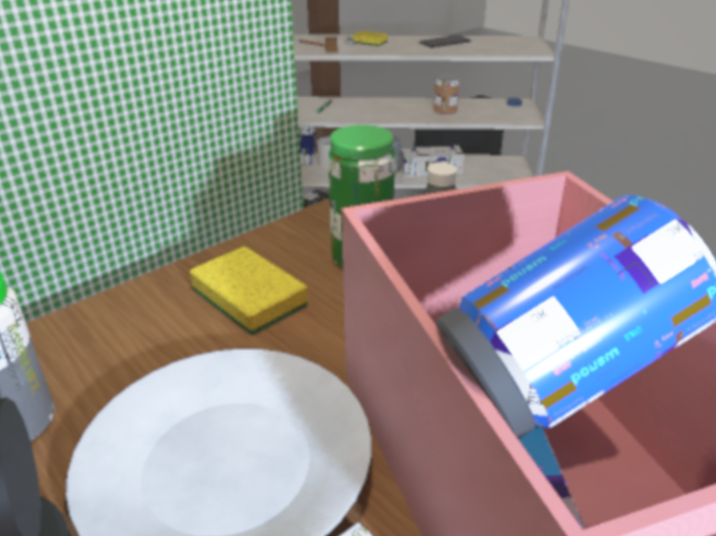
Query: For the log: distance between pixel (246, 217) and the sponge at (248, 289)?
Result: 25.8 centimetres
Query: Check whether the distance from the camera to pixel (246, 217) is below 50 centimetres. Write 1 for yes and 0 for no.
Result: 0
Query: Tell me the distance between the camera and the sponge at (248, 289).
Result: 65.1 centimetres
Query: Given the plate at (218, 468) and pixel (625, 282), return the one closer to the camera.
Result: Pixel (625, 282)
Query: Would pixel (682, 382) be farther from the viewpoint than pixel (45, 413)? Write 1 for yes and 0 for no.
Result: 0
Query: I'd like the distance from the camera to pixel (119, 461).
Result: 49.0 centimetres
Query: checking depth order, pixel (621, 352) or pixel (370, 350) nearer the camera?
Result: Pixel (621, 352)
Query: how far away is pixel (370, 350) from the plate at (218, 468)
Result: 14.7 centimetres
